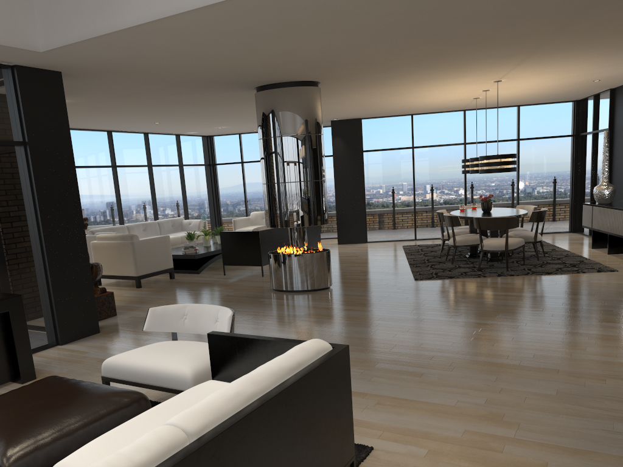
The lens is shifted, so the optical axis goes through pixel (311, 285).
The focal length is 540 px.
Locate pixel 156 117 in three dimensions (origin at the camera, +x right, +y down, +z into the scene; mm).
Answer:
(-2683, -2900, 9271)

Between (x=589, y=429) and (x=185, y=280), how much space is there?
6949 millimetres

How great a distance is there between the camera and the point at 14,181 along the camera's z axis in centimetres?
513

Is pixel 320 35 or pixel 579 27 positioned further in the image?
pixel 579 27

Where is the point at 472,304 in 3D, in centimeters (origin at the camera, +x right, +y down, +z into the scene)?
(182, 22, 608)

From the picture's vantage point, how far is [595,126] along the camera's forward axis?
10353 millimetres

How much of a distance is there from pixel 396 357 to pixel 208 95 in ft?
16.0

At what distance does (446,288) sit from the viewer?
6.98 metres

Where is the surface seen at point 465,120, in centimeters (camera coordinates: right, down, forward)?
(327, -351, 1142)

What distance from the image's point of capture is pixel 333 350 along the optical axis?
2416mm

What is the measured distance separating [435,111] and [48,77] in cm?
818

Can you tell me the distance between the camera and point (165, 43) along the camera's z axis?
4624mm

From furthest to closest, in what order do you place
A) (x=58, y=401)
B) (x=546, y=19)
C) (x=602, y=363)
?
(x=546, y=19)
(x=602, y=363)
(x=58, y=401)

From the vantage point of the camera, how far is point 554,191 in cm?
1151

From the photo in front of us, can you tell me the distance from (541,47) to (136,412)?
5543 millimetres

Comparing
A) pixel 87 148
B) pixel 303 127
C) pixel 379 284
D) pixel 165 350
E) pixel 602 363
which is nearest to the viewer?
pixel 165 350

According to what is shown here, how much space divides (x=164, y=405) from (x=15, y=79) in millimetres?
4114

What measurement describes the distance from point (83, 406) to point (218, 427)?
50.8 inches

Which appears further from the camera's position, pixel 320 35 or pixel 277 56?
pixel 277 56

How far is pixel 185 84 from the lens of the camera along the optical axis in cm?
650

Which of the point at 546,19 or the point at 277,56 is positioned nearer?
the point at 546,19

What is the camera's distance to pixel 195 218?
43.2 feet

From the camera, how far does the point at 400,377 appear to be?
4041mm
